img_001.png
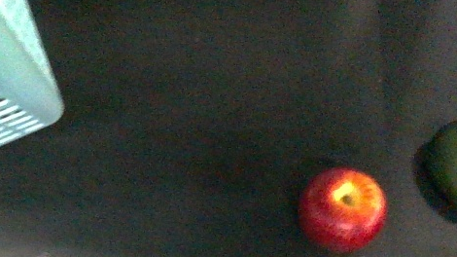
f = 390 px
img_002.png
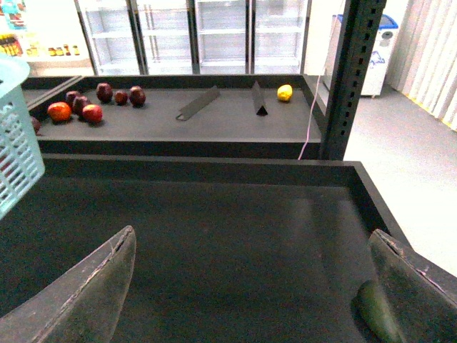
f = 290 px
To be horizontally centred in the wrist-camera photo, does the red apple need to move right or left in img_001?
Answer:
left
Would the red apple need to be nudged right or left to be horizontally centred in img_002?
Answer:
right
